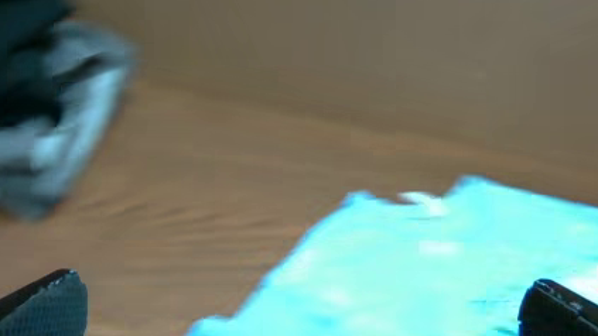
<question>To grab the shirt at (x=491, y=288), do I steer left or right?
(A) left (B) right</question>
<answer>B</answer>
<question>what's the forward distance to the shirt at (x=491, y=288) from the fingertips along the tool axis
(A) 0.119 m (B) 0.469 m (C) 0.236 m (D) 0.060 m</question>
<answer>C</answer>
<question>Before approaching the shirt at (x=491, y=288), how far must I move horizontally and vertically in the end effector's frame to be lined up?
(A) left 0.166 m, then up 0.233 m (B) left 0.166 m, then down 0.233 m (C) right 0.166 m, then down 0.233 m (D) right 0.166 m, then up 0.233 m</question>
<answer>C</answer>
